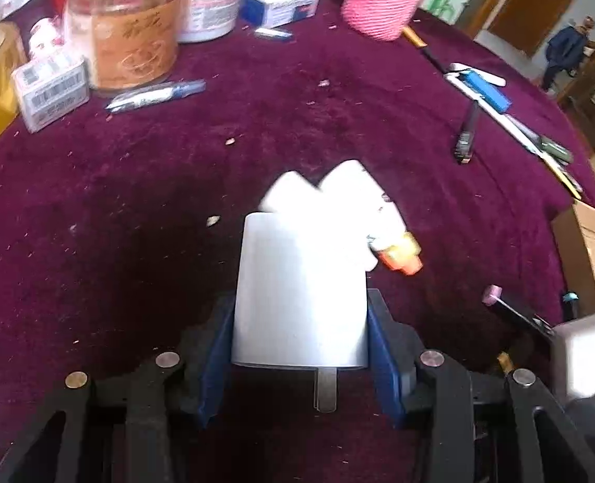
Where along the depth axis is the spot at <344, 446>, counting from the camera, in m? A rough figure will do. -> Looks like 0.13 m.
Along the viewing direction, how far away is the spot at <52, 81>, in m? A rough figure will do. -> 0.13 m from the camera.
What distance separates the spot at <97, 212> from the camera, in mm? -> I'd estimate 145 mm.
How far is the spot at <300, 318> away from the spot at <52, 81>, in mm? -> I get 195 mm.
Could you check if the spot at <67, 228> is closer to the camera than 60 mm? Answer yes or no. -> no
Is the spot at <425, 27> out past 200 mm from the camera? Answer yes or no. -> yes
